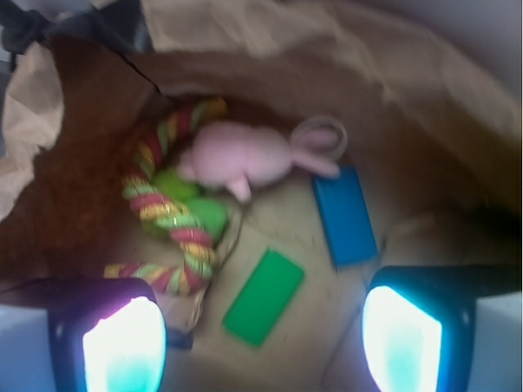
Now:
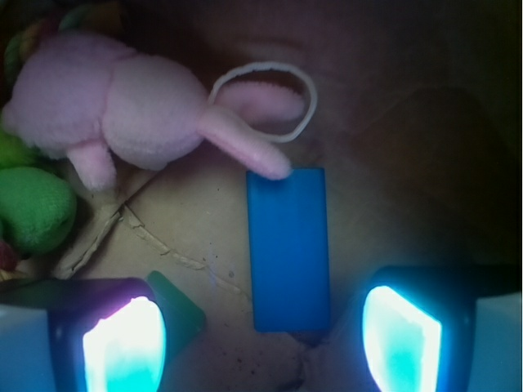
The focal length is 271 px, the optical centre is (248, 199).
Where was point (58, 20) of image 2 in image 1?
[189, 113]
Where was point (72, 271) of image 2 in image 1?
[223, 254]
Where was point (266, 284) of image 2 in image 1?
[338, 238]
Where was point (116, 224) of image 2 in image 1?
[242, 224]
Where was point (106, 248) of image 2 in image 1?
[238, 238]
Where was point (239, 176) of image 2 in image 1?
[306, 183]
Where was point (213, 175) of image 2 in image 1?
[290, 185]
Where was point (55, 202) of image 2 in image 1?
[220, 211]
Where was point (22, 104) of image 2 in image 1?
[202, 163]
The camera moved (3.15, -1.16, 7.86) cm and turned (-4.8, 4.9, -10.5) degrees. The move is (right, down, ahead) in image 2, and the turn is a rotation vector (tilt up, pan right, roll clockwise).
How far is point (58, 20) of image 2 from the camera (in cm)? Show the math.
Match in image 1: (189, 113)
Lens distortion: too large to triangulate
Depth ≈ 9.6 cm
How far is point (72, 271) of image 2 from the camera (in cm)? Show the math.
Match in image 1: (223, 254)
Lens distortion: too large to triangulate
Depth ≈ 10.1 cm
